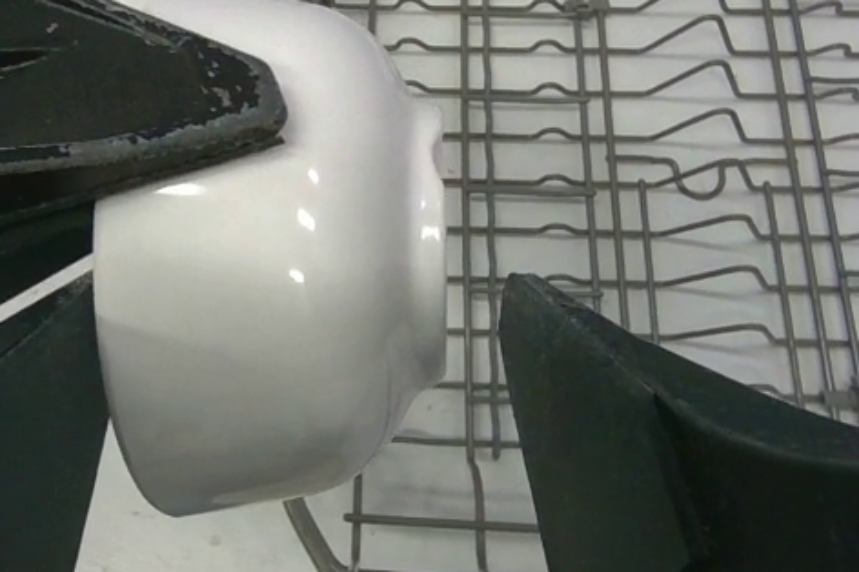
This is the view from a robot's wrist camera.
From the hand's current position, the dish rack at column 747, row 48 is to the right.
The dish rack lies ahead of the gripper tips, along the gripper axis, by twenty-nine centimetres.
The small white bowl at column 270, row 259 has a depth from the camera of twelve centimetres.
